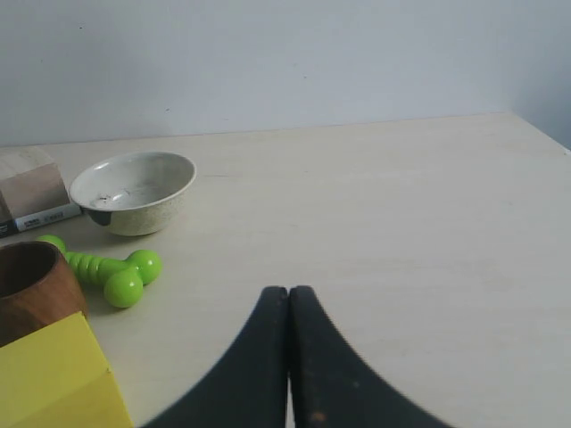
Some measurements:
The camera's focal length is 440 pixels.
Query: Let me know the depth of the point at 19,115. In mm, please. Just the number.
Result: 686
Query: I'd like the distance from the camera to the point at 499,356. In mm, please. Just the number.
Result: 316
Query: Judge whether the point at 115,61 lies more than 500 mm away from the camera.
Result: yes
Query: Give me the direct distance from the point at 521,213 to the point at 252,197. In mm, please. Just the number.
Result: 294
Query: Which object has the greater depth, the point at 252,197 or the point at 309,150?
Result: point at 309,150
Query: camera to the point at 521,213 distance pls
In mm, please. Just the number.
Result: 466
